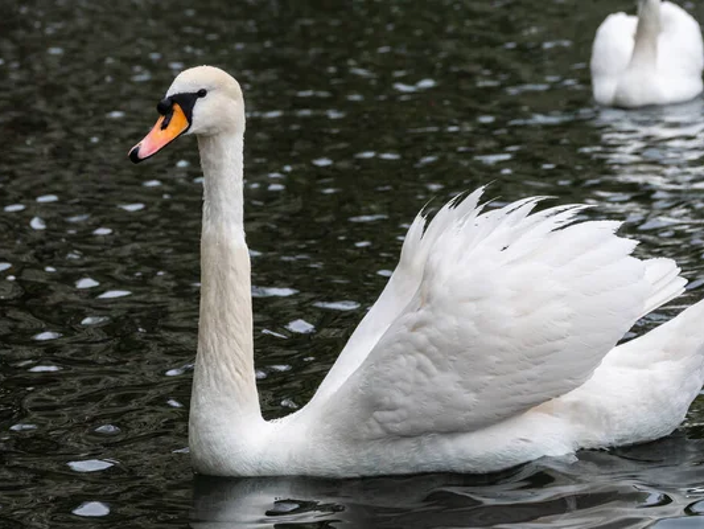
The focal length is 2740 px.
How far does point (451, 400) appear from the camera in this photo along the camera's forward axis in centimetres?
1234

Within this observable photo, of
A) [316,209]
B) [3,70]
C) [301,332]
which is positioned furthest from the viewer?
[3,70]

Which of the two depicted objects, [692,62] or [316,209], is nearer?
[316,209]

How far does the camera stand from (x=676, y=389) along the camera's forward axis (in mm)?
13100

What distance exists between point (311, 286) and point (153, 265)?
1638 mm

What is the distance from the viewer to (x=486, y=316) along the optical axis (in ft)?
40.1

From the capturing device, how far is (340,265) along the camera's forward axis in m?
19.6

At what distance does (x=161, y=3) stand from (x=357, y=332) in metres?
30.7

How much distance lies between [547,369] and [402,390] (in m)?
0.68

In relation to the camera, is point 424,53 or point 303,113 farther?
point 424,53

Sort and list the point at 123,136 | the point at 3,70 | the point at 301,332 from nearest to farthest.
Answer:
the point at 301,332 < the point at 123,136 < the point at 3,70

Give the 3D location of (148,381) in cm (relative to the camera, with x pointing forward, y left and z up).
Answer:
(1559, 116, -66)

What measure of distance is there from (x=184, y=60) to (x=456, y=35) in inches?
160

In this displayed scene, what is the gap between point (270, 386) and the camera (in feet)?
50.5

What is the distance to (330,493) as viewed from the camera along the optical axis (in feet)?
41.4

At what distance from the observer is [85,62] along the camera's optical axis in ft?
116

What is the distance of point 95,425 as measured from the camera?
14.4 m

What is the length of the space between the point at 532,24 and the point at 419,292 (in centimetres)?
2568

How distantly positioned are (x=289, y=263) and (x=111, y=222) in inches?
111

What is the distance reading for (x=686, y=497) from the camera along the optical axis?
12.0 meters

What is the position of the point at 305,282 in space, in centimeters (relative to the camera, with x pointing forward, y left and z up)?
(1894, 32, -12)

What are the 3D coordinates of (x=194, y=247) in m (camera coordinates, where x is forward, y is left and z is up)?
(20.80, 1.19, 0.13)
